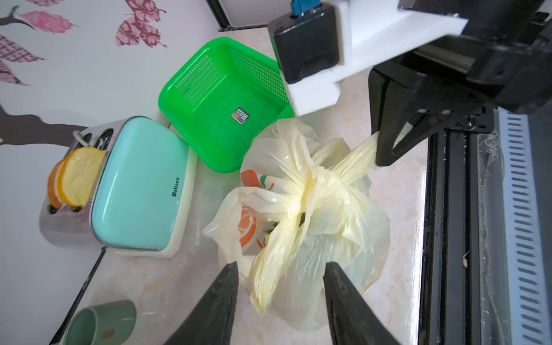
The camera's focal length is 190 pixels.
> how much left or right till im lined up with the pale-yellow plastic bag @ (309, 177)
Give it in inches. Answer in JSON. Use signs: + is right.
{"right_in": 1.0}
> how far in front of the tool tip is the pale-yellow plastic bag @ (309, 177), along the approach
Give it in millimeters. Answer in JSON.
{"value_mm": 67}
